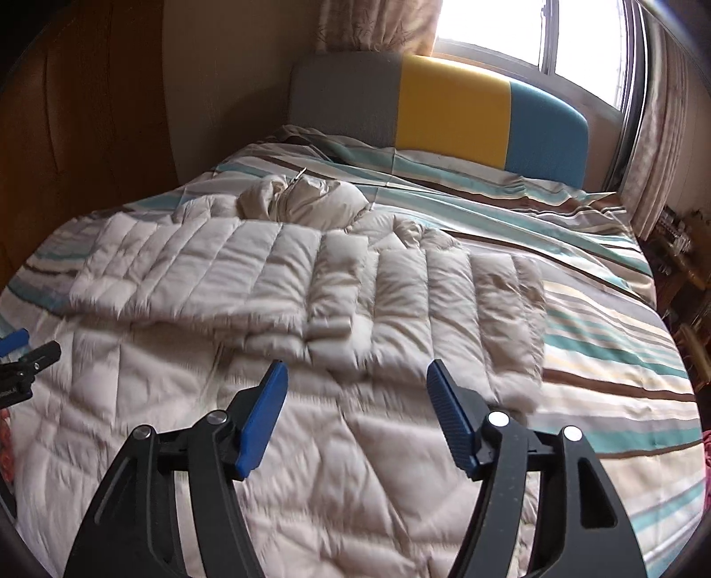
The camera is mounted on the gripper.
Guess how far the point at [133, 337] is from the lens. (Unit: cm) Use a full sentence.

Relative to the camera, the point at [133, 337] sits at a depth of 17.1 cm.

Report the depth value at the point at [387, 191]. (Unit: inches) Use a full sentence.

The range from the camera to the point at [387, 191] is 20.4 in.

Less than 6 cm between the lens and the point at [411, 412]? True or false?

False.

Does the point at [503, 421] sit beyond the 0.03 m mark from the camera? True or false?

True.

